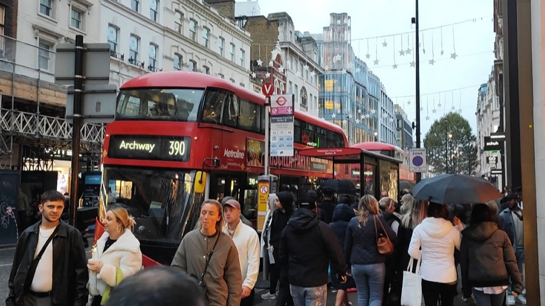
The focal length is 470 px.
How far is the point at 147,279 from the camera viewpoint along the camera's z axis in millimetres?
1372

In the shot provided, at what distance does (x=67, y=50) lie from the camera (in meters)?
6.03

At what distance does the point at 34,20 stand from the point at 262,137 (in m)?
13.8

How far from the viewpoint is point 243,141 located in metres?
11.5

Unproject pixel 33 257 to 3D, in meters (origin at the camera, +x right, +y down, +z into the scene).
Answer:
(-2.19, 0.96, 4.34)

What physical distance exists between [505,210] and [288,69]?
4108cm

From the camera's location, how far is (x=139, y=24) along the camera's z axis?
1073 inches

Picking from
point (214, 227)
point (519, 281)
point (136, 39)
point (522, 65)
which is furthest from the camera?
point (136, 39)

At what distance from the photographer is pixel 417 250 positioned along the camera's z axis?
5.66 metres

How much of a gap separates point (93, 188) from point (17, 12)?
7968 millimetres

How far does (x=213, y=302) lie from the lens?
4.27 meters

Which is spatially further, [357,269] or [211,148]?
[211,148]

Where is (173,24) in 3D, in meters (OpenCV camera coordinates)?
(-6.28, -8.13, 29.91)

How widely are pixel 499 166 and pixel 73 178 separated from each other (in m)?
46.5

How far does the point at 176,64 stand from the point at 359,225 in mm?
26013

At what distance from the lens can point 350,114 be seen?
75.0m

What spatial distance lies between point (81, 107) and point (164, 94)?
4626 millimetres

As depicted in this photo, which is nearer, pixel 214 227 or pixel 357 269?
pixel 214 227

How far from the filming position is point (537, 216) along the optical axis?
20.4ft

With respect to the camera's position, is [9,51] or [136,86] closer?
[136,86]

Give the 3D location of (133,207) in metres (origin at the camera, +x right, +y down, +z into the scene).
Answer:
(-2.80, 1.11, 9.57)

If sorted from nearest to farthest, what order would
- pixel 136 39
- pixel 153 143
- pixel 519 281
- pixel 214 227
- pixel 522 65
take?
pixel 214 227
pixel 519 281
pixel 522 65
pixel 153 143
pixel 136 39

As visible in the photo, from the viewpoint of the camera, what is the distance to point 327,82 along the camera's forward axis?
2906 inches
